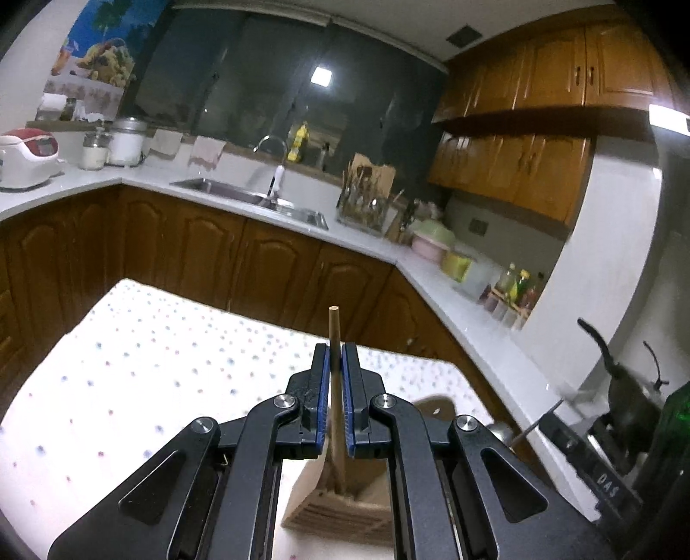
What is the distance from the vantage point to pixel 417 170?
1730mm

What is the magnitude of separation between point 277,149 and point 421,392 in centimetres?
157.2

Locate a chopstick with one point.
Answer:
[334, 336]

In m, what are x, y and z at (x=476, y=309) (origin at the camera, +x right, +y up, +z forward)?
(0.588, -0.106, 0.968)

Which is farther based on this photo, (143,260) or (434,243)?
(434,243)

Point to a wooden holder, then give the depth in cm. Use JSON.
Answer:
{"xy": [341, 504], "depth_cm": 13.8}

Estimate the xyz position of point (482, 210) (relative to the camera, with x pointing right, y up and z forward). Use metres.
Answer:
(0.955, 0.462, 1.454)

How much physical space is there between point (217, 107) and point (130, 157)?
69.8 cm

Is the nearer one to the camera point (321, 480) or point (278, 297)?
point (321, 480)

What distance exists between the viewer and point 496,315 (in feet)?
3.110

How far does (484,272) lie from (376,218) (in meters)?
0.708

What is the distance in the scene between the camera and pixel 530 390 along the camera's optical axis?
491 millimetres

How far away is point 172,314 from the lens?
1.316ft

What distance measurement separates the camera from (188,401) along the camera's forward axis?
274 millimetres

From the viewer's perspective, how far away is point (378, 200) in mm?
1450

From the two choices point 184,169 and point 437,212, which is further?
point 437,212

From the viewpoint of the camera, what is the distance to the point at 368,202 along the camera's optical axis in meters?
1.450

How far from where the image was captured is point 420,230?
5.205ft

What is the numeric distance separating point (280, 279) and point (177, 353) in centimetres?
89.0

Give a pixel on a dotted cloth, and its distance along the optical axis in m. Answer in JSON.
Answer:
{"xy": [151, 366], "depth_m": 0.290}
